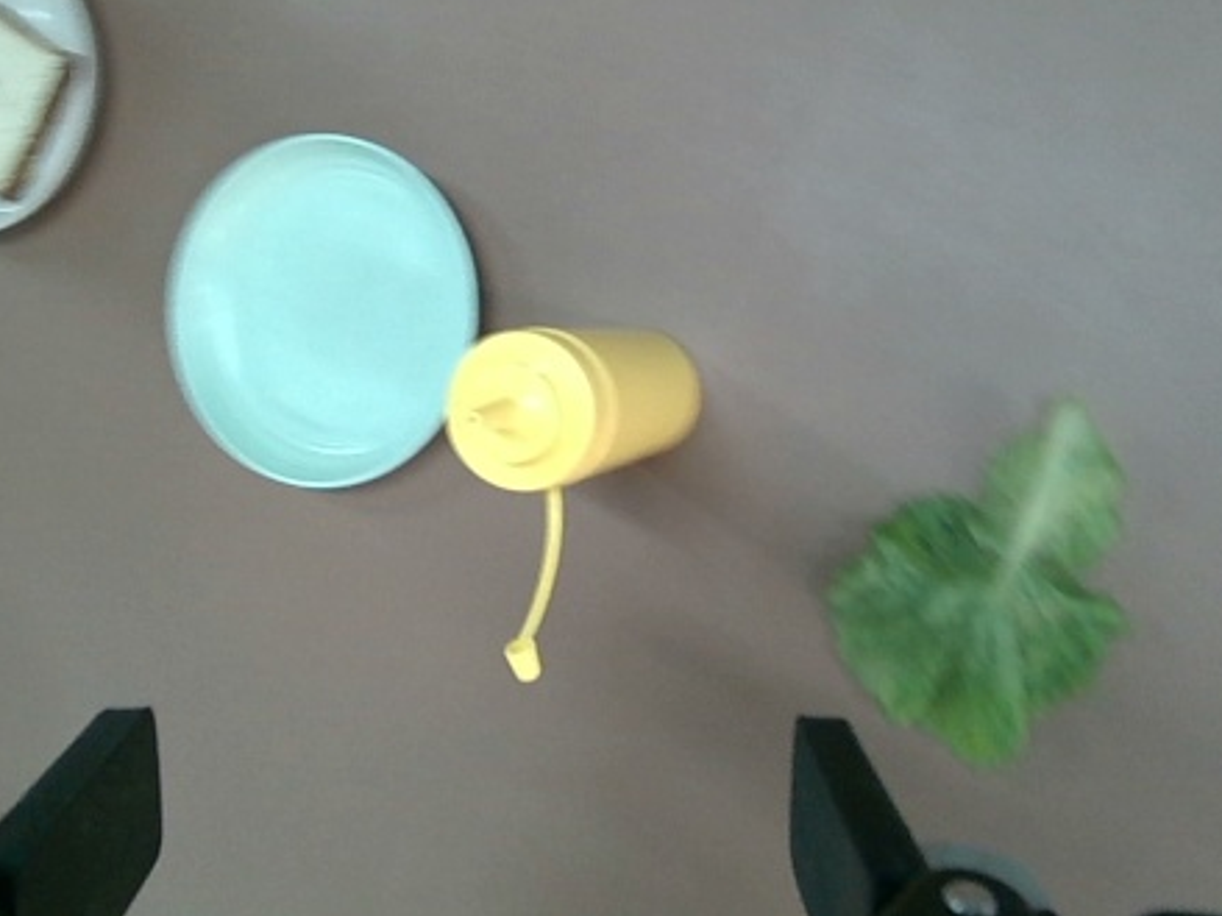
Which way should the camera pan to push the mint green plate at pixel [324, 274] out of the frame as quickly as possible: left or right?
Answer:
right
Say the green lettuce leaf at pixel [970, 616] is blown leftward. Does it drift toward the middle or the edge of the image?
Answer:
the middle
Is more or less of the green lettuce leaf found on the photo's left half than on its right half?
Answer:
less
